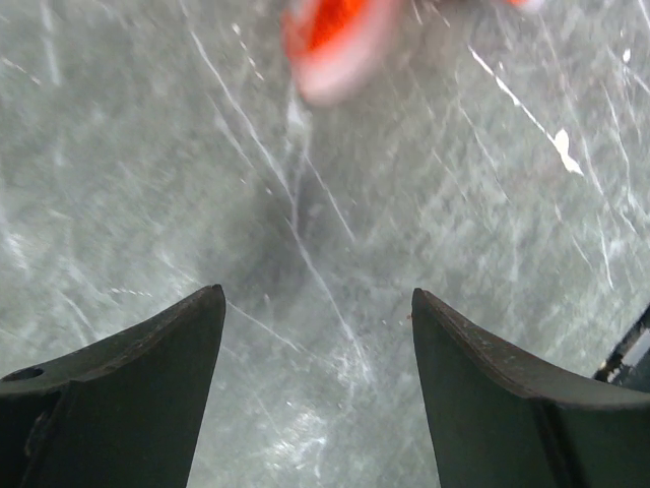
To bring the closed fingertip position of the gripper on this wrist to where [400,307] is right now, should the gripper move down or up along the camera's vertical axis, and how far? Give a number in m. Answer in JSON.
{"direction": "down", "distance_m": 0.021}

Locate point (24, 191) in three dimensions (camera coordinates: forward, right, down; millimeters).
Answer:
(237, -161, -28)

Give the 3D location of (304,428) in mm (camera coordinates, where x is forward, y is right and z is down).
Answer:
(262, -12, 111)

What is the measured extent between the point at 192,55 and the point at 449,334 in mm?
223

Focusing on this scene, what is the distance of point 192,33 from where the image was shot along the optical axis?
250 millimetres

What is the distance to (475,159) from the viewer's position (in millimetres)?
279

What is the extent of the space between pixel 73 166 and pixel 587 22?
33.7 centimetres

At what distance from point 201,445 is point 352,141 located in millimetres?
199

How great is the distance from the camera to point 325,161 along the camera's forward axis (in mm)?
263

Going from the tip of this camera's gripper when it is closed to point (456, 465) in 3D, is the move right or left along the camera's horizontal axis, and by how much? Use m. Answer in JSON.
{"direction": "right", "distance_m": 0.031}

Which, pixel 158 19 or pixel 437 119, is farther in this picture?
pixel 437 119

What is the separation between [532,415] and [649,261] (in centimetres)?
31.4

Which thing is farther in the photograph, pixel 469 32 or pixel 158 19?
pixel 469 32

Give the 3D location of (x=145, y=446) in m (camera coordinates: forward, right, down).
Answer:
(0.090, -0.037, 0.042)

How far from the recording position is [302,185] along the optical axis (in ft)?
0.856

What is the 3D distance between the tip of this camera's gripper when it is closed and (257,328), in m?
0.118

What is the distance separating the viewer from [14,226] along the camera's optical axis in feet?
0.775

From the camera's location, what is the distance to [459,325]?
10.7 centimetres

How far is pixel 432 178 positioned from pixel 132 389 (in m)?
0.228

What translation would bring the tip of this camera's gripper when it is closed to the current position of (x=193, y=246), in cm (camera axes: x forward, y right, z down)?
(10.2, -7.2, -1.7)

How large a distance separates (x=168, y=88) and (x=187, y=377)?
7.45 inches

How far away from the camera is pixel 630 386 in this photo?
297 millimetres

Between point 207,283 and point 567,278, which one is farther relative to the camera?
point 567,278

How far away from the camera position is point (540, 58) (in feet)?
0.938

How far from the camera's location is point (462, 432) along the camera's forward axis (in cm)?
9.2
